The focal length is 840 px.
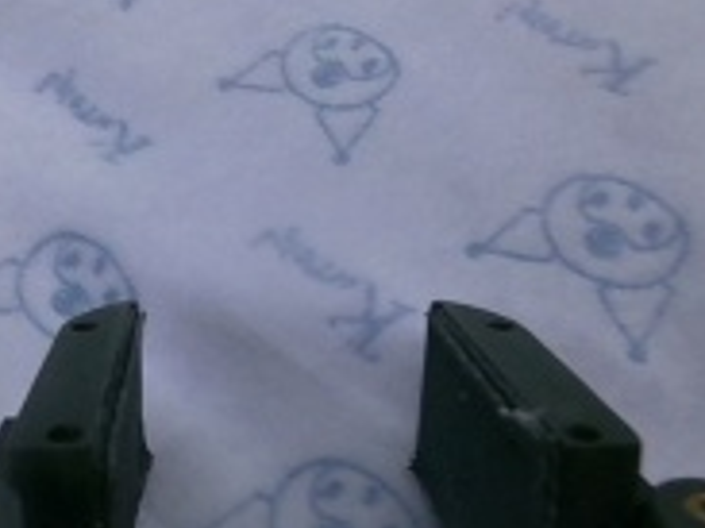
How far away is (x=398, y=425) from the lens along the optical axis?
0.116 metres

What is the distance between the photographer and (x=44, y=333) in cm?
13.7

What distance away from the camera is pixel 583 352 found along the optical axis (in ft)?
0.431

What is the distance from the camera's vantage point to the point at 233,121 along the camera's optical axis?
16.0 cm

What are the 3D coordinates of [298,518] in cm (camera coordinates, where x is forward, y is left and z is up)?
(12.7, 0.8, -3.9)

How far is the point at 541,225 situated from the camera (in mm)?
151

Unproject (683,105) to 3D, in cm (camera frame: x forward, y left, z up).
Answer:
(16.4, -5.8, 2.8)

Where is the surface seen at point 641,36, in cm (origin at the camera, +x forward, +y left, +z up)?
(17.1, -5.3, 4.2)

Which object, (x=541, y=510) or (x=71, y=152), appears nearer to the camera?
(x=541, y=510)

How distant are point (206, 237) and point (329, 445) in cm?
4.8

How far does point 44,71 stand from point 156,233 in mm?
49

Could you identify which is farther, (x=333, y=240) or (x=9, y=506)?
(x=333, y=240)

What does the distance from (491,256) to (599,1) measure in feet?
0.202

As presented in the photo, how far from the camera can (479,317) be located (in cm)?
10.2

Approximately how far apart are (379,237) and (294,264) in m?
0.016

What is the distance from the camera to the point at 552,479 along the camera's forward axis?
76 millimetres

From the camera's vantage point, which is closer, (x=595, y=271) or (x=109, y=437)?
(x=109, y=437)

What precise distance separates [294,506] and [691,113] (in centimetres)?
10.0

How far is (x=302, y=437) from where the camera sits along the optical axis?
130 millimetres

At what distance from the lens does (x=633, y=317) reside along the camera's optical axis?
5.60 inches

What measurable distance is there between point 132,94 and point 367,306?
2.70 inches
